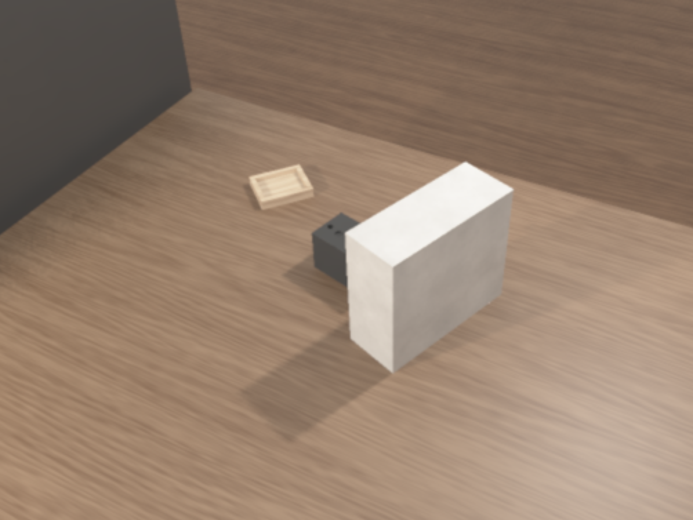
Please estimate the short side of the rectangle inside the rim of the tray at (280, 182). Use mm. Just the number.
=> 52
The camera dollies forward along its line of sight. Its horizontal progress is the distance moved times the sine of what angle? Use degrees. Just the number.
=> 48
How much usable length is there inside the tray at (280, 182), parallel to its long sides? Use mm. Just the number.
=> 65
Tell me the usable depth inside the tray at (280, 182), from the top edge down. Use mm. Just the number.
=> 8
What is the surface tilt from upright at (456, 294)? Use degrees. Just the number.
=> 0
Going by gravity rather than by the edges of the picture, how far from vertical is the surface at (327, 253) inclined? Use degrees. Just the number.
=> 0
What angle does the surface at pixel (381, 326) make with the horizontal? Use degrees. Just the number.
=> 90
